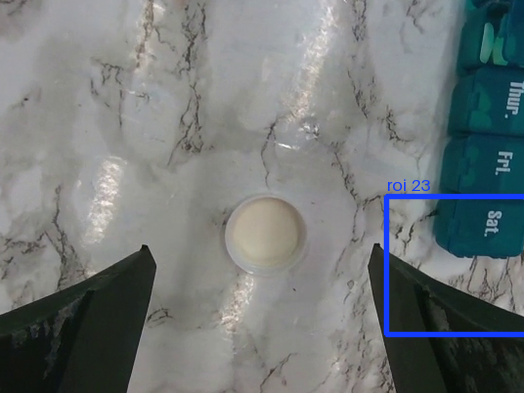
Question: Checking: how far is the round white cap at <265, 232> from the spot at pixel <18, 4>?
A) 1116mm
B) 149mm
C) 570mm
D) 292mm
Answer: B

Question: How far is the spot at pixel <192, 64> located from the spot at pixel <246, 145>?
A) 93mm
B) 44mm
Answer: B

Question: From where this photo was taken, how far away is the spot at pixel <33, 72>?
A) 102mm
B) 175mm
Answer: B

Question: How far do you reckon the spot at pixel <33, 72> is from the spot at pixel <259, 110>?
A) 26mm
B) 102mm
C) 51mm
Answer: B

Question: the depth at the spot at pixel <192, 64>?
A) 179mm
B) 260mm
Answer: A

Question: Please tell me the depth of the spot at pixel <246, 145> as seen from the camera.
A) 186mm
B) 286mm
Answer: A

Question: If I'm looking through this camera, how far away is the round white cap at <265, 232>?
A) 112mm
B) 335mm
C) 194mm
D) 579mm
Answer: C

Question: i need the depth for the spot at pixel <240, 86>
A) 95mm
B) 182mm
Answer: B

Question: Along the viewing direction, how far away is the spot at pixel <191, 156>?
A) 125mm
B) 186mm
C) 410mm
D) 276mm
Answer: B

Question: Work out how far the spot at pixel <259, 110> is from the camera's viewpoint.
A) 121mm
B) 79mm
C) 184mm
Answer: C

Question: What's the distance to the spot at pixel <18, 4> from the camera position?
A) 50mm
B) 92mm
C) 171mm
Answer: C

